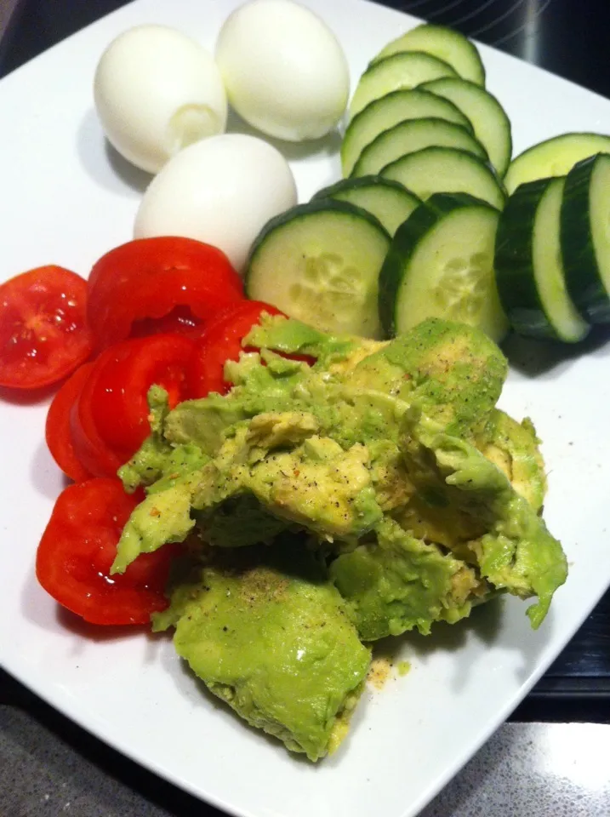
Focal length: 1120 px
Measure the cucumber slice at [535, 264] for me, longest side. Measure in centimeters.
4.6 cm.
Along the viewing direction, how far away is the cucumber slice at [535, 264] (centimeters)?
33.2 cm.
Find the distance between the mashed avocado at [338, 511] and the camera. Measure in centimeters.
26.5 cm.
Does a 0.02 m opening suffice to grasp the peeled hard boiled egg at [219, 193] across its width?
Nope.
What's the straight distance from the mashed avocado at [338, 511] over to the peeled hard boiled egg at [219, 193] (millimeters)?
138 mm.
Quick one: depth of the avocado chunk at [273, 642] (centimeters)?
27.9 cm.
